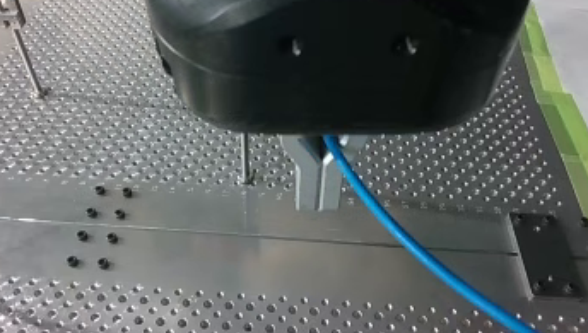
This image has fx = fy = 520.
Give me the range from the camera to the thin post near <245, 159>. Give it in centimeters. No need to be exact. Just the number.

58

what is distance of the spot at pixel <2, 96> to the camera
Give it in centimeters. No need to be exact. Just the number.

66

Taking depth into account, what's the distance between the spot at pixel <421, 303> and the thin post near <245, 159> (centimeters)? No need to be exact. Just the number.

24

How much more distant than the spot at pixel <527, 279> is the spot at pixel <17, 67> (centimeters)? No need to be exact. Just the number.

18

